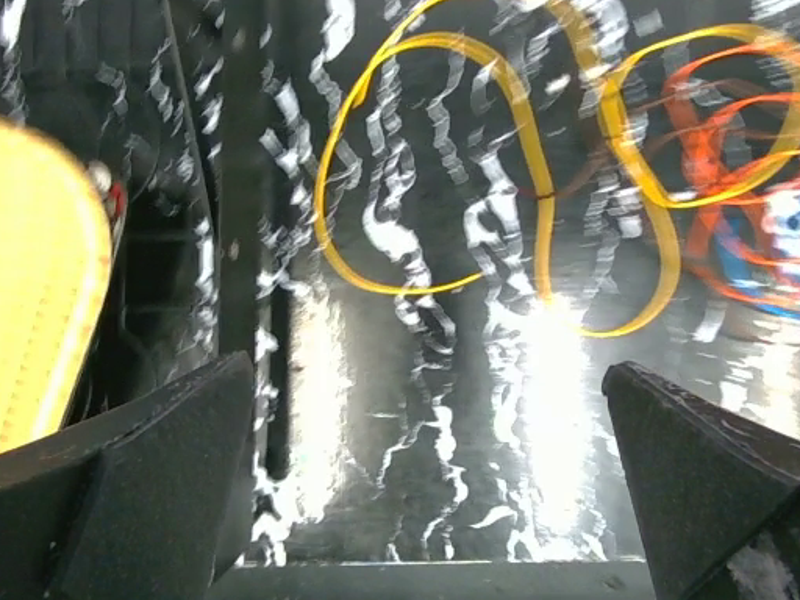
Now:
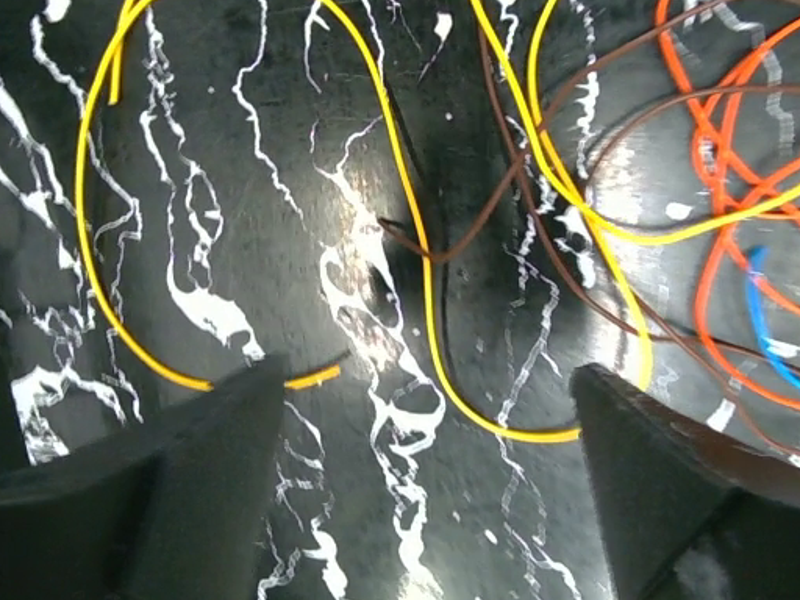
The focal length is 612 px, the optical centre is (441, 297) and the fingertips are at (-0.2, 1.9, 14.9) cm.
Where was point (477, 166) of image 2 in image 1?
[575, 159]
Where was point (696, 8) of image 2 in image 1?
[700, 86]
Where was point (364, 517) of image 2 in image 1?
[474, 394]
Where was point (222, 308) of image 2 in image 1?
[403, 235]
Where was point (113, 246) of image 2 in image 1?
[334, 191]
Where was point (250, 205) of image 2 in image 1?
[434, 170]
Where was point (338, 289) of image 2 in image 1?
[482, 229]
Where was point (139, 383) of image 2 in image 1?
[331, 284]
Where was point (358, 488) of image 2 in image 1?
[473, 371]
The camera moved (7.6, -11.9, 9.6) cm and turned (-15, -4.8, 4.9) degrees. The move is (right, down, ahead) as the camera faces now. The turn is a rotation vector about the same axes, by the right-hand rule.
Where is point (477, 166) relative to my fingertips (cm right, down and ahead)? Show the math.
Same point in image 1: (575, 159)
Lens distortion: small
With the camera's turn undone = (575, 159) rotated by (15, 4.8, -4.9) degrees = (626, -45)
Disparity in y = -45 - 166 = -211 px
Pixels from centre = -45 - 297 = -342 px
Depth = (focal length * move down - pixels from centre * move ahead) / disparity = (612 * (-11.9) - (-342) * 9.6) / (-211) = (-7282.8 - (-3283.2)) / (-211) = -3999.6 / (-211) = 19.0 cm
Right of the camera = (x - centre x) * depth / focal length = (477 - 441) * 19.0 / 612 = 1.1 cm
Down from the camera = (y - centre y) * depth / focal length = (166 - 297) * 19.0 / 612 = -4.1 cm
From the fingertips = (right, down, depth) - fingertips = (1.1, -4.1, 19.0) - (-0.2, 1.9, 14.9) = (1.3, -6.0, 4.1) cm
Would closing now pinch that exact spot? no
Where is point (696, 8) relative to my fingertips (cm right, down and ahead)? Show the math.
Same point in image 1: (700, 86)
Lens distortion: small
With the camera's turn undone = (700, 86) rotated by (15, 4.8, -4.9) degrees = (777, -161)
Disparity in y = -161 - 8 = -169 px
Pixels from centre = -161 - 297 = -458 px
Depth = (focal length * move down - pixels from centre * move ahead) / disparity = (612 * (-11.9) - (-458) * 9.6) / (-169) = (-7282.8 - (-4396.8)) / (-169) = -2886 / (-169) = 17.1 cm
Right of the camera ~ 7.2 cm
Down from the camera ~ -8.2 cm
From the fingertips = (right, down, depth) - fingertips = (7.2, -8.2, 17.1) - (-0.2, 1.9, 14.9) = (7.4, -10.1, 2.2) cm
Would closing now pinch that exact spot? no
